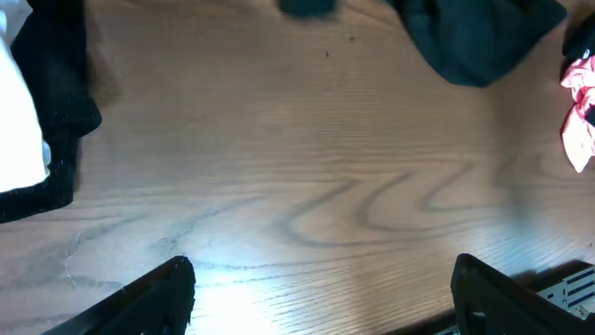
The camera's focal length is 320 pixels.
> how should u move the fingers to reach the black garment at <477, 21> (side, height, depth)
A rough figure will do.
211 millimeters to the right, 50 millimeters up, 385 millimeters forward
> How far left/right must the TCP travel to sit in line with the white garment at <23, 144>? A rough figure will do.
168 millimeters to the left
> Does the TCP fall short of the white garment at <23, 144> after 200 millimeters along its heading? Return a boolean.
False
